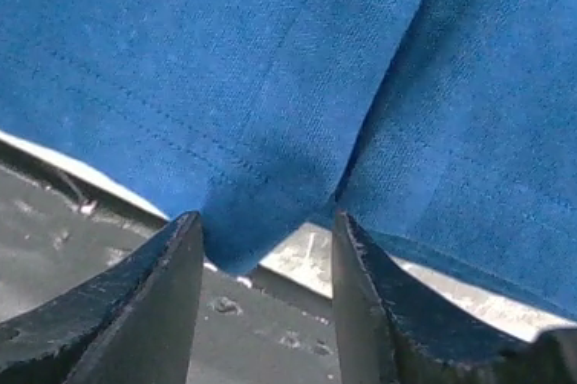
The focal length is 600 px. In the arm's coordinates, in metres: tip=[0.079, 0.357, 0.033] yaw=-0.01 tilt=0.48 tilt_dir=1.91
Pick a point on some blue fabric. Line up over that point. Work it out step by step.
Blue fabric: at (455, 17)
Going straight down, the gripper lands at: (269, 220)
Gap right in the image ≈ 0.040 m
Gap up in the image ≈ 0.051 m
Image right, in the arm's axes = (cos(yaw), sin(yaw)) = (cos(-0.01), sin(-0.01)) = (1.000, -0.010)
Image up, in the arm's axes = (-sin(yaw), cos(yaw)) = (0.010, 1.000)
Move = gap right × image right + gap up × image up = 0.040 × (1.000, -0.010) + 0.051 × (0.010, 1.000) = (0.041, 0.051) m
Goal = tip + move = (0.079, 0.357) + (0.041, 0.051) = (0.120, 0.408) m
Distance to move = √(0.041² + 0.051²) = 0.065 m
Already lined up (within 0.02 m)? 0.065 ≥ 0.02, so no
